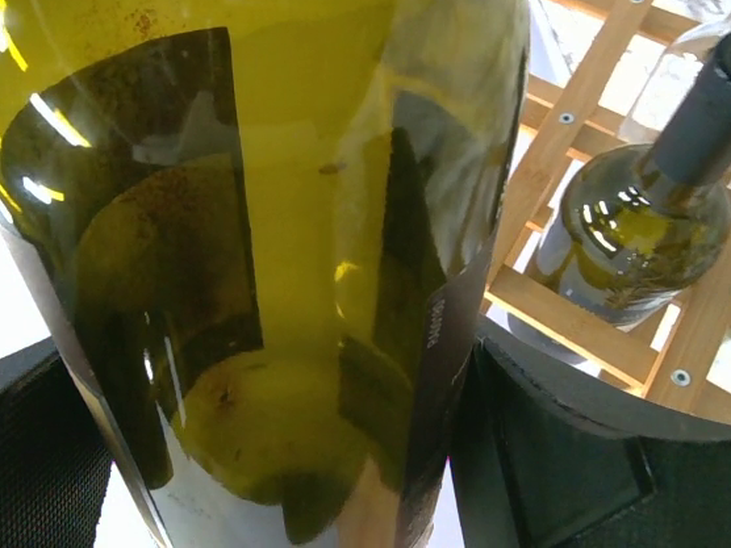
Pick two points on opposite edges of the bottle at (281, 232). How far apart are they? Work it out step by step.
Physical span ~ 5.9 cm
Opposite edges: (3, 232), (492, 232)
Apparent span = 492 - 3 = 489 px
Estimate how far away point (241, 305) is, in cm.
6.5
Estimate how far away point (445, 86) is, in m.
0.061
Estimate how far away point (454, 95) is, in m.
0.062
